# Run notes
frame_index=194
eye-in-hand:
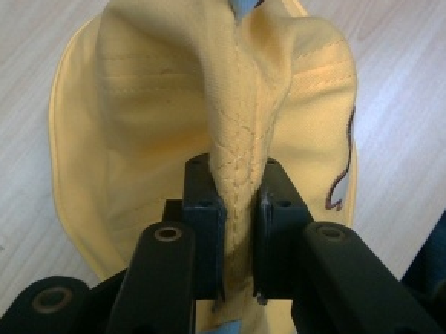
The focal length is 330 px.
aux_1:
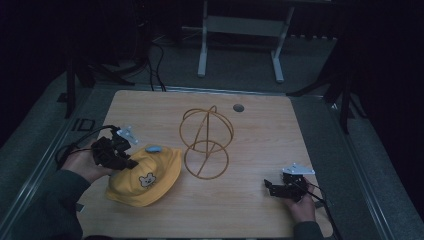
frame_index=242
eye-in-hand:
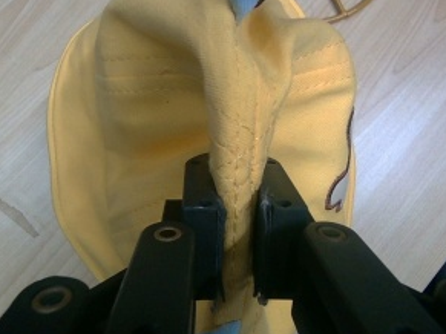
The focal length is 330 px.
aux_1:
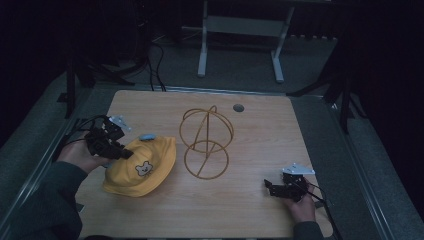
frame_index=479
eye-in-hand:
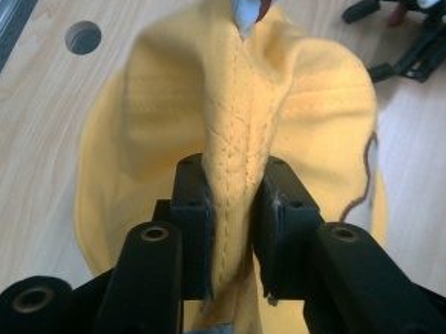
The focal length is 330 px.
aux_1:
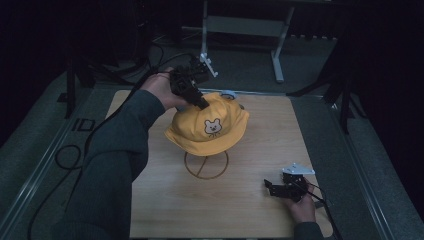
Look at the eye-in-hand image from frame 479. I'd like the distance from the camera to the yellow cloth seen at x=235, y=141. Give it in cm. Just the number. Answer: 8.6
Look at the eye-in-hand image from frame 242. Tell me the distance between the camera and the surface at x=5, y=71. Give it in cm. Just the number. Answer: 26.2
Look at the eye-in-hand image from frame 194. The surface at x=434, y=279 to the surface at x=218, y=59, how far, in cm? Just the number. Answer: 29.5
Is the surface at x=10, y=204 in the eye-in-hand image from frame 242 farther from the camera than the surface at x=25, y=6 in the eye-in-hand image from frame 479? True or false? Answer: False.
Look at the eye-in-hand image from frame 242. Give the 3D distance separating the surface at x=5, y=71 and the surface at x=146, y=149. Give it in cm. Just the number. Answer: 19.3
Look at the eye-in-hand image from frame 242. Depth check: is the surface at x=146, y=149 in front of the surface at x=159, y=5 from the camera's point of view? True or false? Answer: False.
